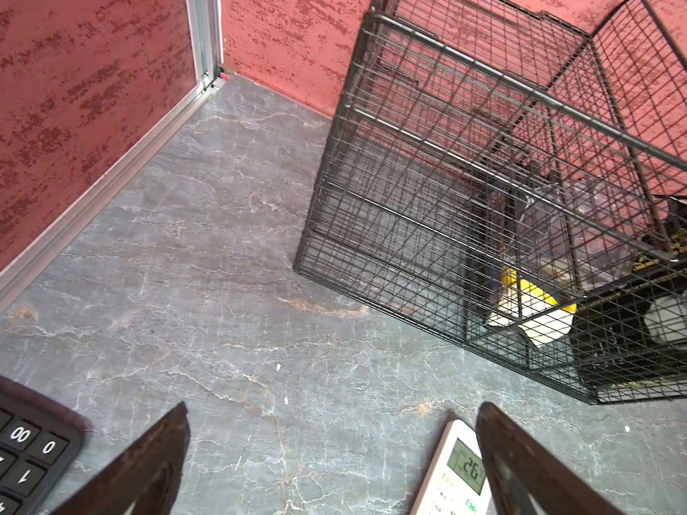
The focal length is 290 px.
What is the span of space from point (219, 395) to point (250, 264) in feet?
0.417

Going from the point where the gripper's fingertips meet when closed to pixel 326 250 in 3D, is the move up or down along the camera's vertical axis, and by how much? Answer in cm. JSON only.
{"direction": "up", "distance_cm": 5.9}

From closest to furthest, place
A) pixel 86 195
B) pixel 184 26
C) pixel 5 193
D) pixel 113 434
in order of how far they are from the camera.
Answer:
pixel 113 434 < pixel 5 193 < pixel 86 195 < pixel 184 26

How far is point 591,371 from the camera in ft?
1.208

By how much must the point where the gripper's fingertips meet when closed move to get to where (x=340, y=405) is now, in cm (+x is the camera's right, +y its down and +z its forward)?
(0.1, 8.4, 18.8)

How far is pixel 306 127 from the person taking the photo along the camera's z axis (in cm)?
45.0

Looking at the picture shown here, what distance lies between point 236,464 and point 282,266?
17.8 cm

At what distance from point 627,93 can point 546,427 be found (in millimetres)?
387

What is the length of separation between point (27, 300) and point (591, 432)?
1.963ft

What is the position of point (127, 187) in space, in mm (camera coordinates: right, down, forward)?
(-246, -75, 319)

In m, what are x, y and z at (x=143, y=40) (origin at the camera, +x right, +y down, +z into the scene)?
(-0.249, -0.253, 0.349)

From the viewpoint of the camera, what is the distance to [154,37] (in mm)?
363

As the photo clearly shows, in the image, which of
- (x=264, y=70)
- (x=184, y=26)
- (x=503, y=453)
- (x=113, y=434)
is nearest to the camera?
(x=503, y=453)

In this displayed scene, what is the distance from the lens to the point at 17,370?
8.77 inches

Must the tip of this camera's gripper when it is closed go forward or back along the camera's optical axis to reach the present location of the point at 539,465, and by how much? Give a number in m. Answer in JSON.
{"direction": "back", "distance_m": 0.024}

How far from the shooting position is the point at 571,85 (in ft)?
1.221

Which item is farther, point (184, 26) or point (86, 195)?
point (184, 26)

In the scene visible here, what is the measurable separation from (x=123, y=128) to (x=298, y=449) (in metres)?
0.421

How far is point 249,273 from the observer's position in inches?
12.44

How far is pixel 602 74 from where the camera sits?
1.021 feet

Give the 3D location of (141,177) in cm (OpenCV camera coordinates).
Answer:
(-23.8, -8.8, 33.0)

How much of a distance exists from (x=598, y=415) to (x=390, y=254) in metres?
0.309

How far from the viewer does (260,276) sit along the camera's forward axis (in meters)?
0.318

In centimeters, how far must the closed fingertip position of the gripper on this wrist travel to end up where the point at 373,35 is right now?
15.0

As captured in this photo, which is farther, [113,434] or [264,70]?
[264,70]

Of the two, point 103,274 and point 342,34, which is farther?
point 342,34

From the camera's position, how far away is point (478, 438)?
0.096 meters
